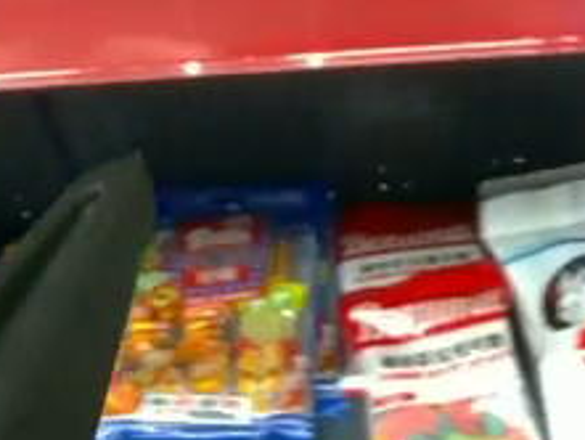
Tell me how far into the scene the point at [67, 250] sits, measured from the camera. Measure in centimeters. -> About 10.8 cm.
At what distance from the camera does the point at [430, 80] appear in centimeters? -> About 68.9 cm.
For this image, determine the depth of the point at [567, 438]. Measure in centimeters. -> About 57.4 cm.
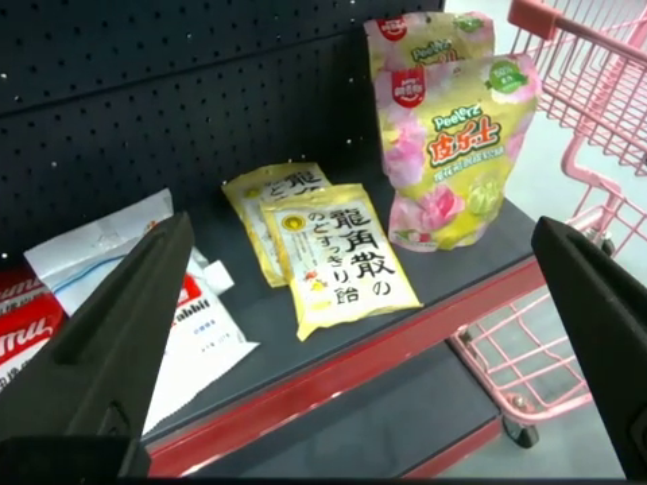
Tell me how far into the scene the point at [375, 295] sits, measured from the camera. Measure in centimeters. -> About 45.7 cm.
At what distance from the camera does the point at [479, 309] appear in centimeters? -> About 50.6 cm.
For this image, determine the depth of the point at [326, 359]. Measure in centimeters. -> About 43.4 cm.
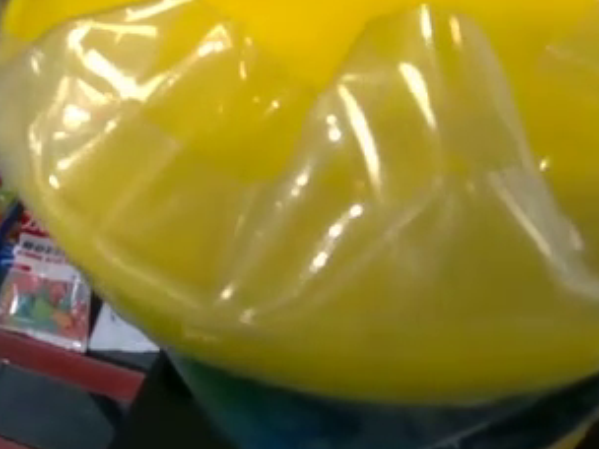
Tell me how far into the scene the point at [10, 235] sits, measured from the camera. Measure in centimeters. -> About 79.3 cm.
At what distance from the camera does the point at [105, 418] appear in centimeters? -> About 108.5 cm.
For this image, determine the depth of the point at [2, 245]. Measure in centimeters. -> About 78.7 cm.
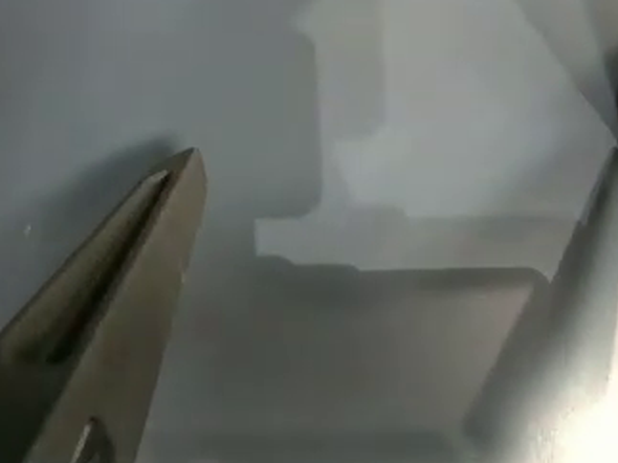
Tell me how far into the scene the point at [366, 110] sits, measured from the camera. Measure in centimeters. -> About 14.5 cm.
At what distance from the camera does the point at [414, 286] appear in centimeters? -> About 13.8 cm.
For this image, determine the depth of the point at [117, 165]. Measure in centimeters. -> About 14.6 cm.
